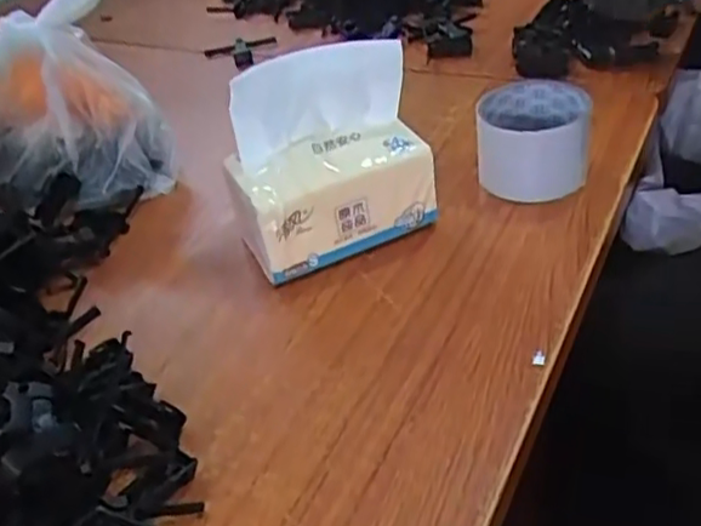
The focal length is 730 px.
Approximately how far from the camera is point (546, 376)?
0.422 m

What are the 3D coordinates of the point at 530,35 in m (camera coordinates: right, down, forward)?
(0.186, -0.234, 0.755)

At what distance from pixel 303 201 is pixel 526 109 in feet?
0.724

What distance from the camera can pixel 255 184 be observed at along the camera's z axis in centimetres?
49.3

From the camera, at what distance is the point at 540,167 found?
0.549 m

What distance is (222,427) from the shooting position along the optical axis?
428 mm

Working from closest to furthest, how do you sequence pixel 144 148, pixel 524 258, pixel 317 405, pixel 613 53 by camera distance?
pixel 317 405, pixel 524 258, pixel 144 148, pixel 613 53

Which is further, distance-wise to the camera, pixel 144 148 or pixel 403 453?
pixel 144 148

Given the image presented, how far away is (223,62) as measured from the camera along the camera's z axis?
0.832 meters

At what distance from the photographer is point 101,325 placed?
508 millimetres

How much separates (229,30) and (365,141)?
500mm

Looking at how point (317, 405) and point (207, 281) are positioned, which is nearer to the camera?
point (317, 405)

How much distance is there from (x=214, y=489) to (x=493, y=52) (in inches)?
21.41

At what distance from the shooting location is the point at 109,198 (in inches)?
24.30

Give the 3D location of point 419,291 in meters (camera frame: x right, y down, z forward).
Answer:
(0.046, 0.019, 0.495)

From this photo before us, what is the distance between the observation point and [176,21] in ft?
3.202

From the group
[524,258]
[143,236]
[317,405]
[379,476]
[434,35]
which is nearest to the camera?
[379,476]

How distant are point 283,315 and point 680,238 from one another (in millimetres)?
435

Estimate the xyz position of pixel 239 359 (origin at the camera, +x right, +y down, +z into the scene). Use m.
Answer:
(-0.071, 0.061, 0.466)

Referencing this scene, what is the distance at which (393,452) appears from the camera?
1.304 ft

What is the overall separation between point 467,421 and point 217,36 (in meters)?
0.692

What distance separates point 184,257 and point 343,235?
0.133 metres

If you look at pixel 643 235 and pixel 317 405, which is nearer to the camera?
pixel 317 405
